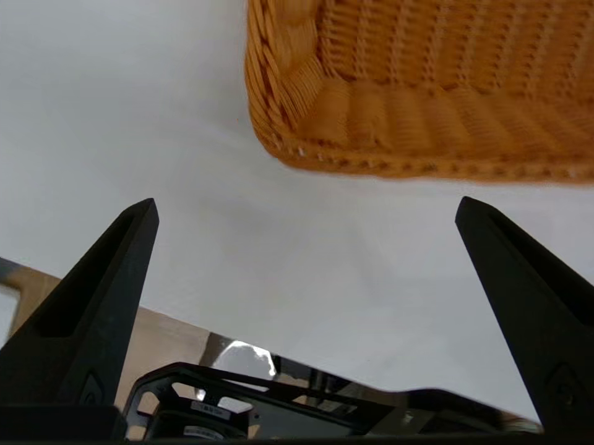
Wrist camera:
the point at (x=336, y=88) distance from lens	0.263 m.
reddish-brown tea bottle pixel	Reddish-brown tea bottle not found.
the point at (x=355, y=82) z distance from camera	0.274 m.
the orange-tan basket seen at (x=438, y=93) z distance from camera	0.277 m.
